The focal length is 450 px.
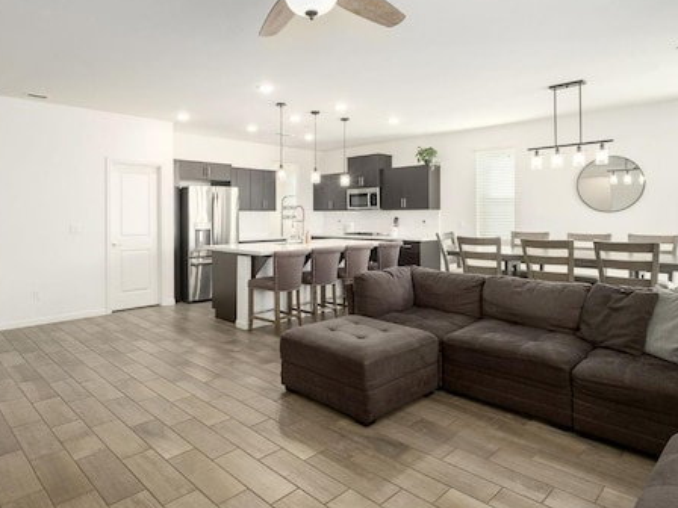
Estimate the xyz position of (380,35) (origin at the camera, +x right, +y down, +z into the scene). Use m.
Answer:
(0.31, -1.66, 3.32)

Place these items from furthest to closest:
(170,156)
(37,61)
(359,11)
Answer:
1. (170,156)
2. (37,61)
3. (359,11)

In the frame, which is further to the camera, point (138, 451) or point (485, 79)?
point (485, 79)

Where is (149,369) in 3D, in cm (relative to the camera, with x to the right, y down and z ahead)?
(-160, 97, 370)

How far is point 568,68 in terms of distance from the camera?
4.24 m

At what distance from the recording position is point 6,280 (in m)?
4.82

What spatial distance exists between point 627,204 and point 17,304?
7510mm

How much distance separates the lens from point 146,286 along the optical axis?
6.13 meters

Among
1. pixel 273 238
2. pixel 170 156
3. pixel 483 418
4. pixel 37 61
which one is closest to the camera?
pixel 483 418

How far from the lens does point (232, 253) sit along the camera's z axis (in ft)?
17.2

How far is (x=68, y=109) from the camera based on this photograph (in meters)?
5.14

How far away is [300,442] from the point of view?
2634 mm

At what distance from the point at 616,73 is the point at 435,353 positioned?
10.9 ft

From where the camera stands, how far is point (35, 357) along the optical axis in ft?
13.0

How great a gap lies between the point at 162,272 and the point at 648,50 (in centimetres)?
595

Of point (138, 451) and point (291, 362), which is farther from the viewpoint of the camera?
point (291, 362)

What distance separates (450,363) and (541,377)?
2.04 feet

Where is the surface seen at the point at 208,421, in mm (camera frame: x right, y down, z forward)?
(-839, 1056, 2849)

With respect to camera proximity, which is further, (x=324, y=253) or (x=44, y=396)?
(x=324, y=253)

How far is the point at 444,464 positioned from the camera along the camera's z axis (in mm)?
2450

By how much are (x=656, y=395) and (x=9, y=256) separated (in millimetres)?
5904

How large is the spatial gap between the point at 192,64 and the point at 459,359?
328cm

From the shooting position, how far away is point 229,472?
7.58 feet
